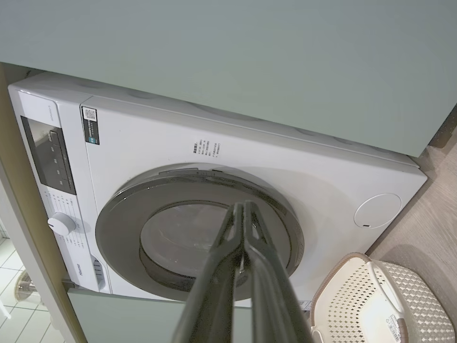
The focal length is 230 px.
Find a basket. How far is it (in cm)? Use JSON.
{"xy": [376, 306], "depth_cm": 60.0}
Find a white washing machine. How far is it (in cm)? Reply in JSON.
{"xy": [148, 160], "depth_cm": 43.6}
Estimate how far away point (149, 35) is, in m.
0.33
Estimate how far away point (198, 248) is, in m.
0.61
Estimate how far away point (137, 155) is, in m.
0.43
